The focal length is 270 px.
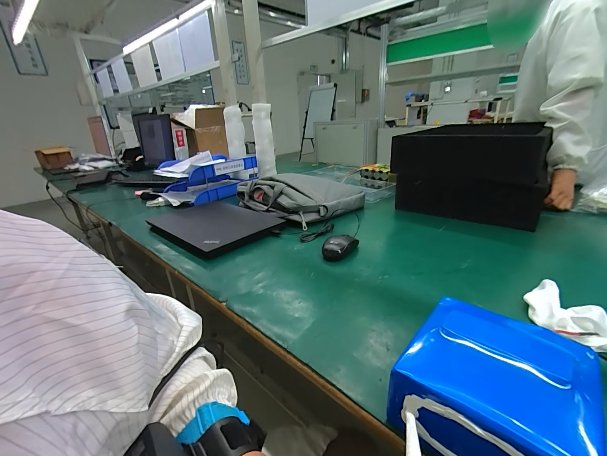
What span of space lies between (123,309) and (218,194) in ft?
3.214

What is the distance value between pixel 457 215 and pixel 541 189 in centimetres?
19.8

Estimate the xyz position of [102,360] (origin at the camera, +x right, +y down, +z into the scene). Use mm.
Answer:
(-117, 77, 160)

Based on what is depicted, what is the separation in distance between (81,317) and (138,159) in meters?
2.149

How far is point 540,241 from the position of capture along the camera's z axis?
0.657m

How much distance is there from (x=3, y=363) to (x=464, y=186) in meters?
0.881

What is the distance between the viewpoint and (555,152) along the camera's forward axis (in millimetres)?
822

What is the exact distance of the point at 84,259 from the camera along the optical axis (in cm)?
17.6

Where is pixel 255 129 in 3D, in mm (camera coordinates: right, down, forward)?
(-219, -443, 1239)

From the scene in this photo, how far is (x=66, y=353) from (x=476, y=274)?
1.972 ft

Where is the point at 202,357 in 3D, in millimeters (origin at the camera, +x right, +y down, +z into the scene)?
(-114, 146, 311)

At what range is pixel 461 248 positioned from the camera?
621mm

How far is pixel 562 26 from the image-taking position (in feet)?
2.759

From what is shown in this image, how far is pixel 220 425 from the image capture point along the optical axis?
0.769 ft

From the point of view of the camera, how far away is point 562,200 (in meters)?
0.801

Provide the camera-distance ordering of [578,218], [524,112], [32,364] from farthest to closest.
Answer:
1. [524,112]
2. [578,218]
3. [32,364]

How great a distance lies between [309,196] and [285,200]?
75 millimetres

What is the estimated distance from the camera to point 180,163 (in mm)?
1168

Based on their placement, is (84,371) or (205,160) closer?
(84,371)

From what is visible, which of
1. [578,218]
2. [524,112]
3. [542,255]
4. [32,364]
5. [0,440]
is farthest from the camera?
[524,112]

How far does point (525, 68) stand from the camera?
105.0 centimetres

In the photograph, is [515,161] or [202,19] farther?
[202,19]

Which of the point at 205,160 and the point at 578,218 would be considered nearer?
the point at 578,218
